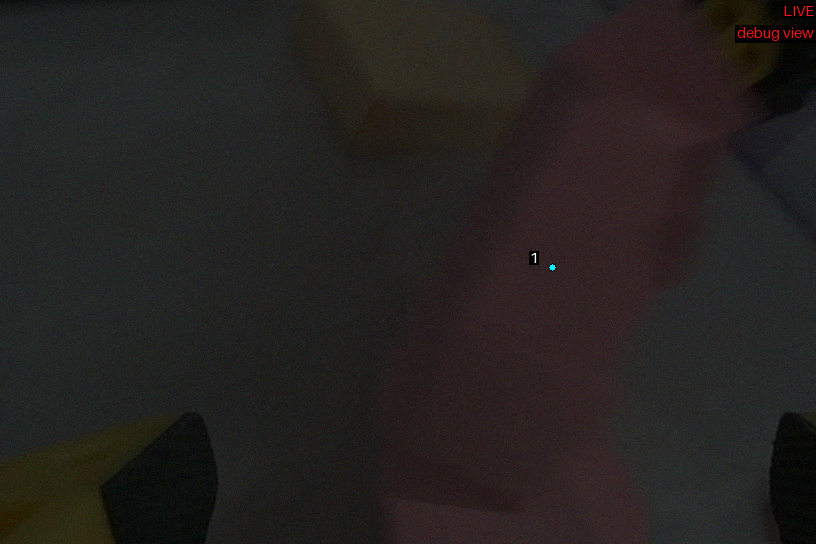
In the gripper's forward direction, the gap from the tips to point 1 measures 7.9 cm.
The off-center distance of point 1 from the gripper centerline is 1.5 cm to the right.
